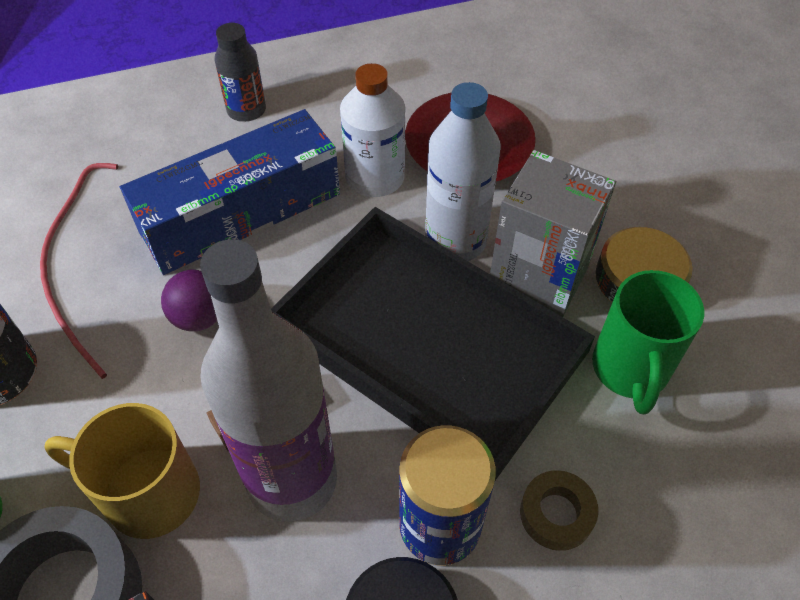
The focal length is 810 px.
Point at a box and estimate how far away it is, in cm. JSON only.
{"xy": [233, 189], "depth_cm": 75.8}
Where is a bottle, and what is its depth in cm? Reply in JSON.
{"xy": [266, 391], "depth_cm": 48.7}
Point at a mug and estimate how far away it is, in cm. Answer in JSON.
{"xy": [639, 353], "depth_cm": 65.7}
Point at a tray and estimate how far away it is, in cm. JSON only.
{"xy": [434, 335], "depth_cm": 74.8}
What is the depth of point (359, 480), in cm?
67.3
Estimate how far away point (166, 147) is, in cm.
88.7
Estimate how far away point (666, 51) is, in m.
0.98
